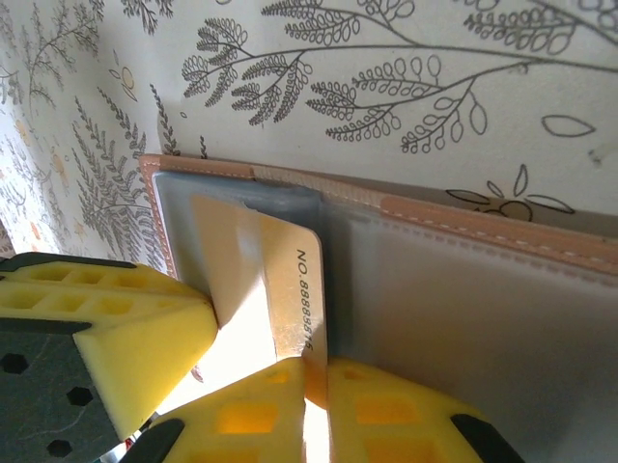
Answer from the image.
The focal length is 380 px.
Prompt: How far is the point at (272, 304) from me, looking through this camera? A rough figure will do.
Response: 10 centimeters, roughly.

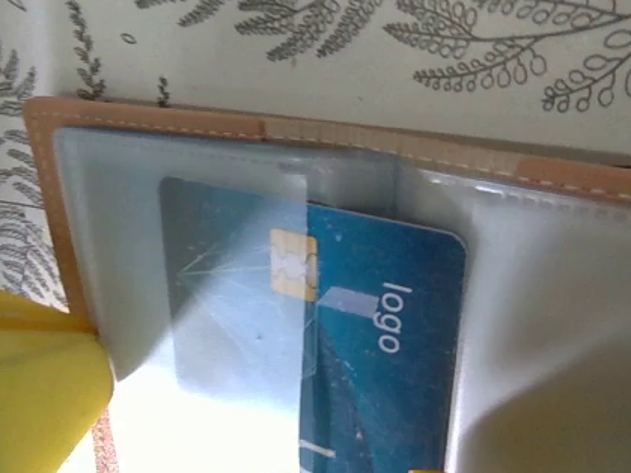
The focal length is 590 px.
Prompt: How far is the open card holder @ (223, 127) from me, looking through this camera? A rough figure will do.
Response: 10 centimeters, roughly.

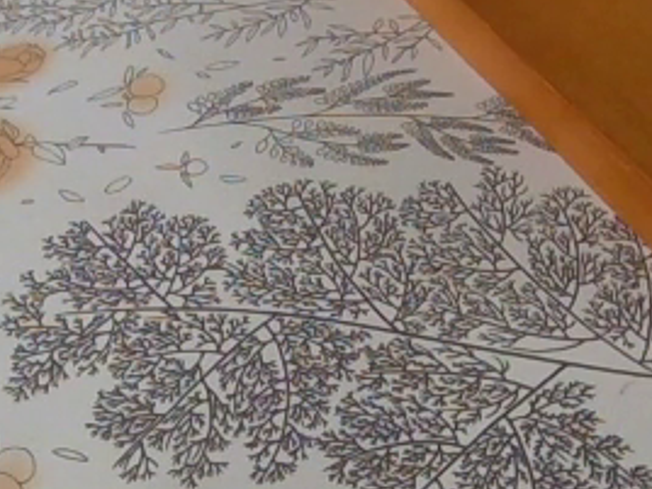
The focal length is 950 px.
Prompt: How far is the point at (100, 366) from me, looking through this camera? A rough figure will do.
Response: 21 centimeters, roughly.

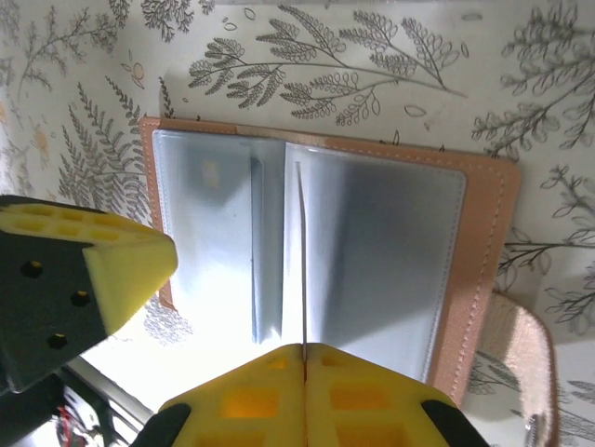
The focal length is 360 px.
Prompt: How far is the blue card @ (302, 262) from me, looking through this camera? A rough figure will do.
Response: 14 centimeters, roughly.

